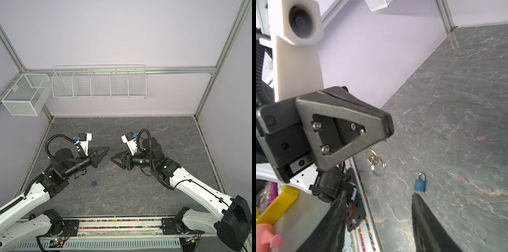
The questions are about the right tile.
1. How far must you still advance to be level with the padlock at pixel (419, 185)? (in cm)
18.5 cm.
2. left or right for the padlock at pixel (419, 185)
Right.
